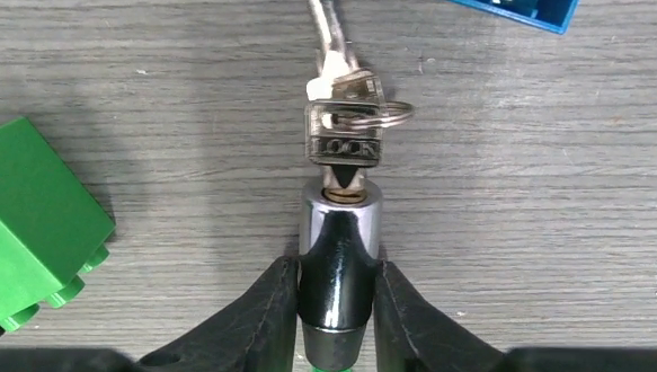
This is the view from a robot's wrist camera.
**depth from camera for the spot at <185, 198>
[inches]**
6 in.

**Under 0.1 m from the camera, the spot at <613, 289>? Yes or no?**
No.

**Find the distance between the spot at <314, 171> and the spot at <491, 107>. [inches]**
2 in.

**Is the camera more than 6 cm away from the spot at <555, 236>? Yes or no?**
Yes.

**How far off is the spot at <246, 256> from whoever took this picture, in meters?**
0.15 m.

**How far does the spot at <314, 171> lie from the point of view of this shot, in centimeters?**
14 cm.

